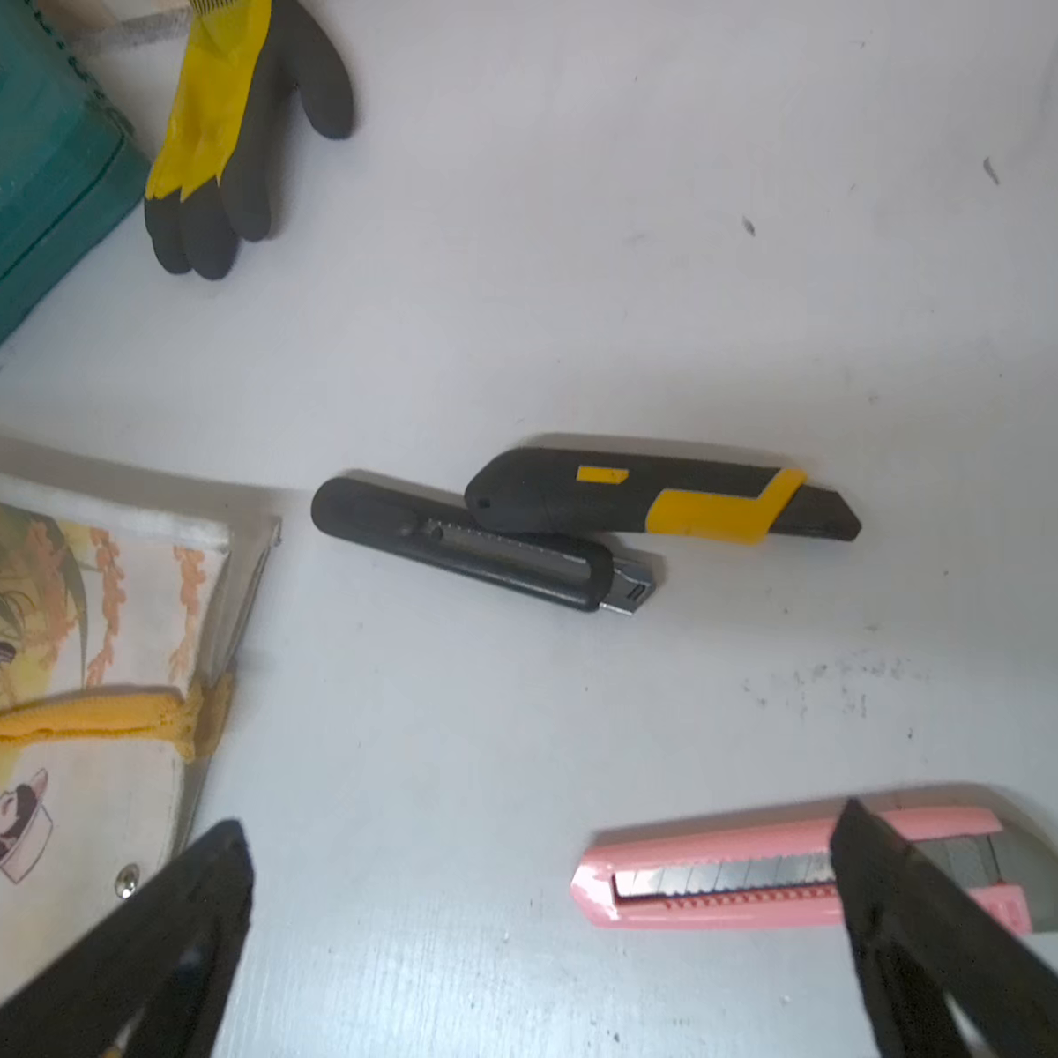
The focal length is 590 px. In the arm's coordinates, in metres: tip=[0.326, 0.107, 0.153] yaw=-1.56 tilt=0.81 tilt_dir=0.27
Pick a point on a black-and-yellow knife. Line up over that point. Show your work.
Black-and-yellow knife: pixel (539, 490)
Where the gripper would land: (625, 785)
Error right in the image ≈ -0.028 m
Error up in the image ≈ 0.104 m
Image right, in the arm's axes = (cos(yaw), sin(yaw)) = (cos(-1.56), sin(-1.56)) = (0.011, -1.000)
Image up, in the arm's axes = (-sin(yaw), cos(yaw)) = (1.000, 0.011)
Move = error right × image right + error up × image up = -0.028 × (0.011, -1.000) + 0.104 × (1.000, 0.011) = (0.104, 0.029) m
Goal = tip + move = (0.326, 0.107) + (0.104, 0.029) = (0.430, 0.136) m
Distance to move = √(0.104² + 0.029²) = 0.108 m
Lined up already (within 0.02 m)? 0.108 ≥ 0.02, so no
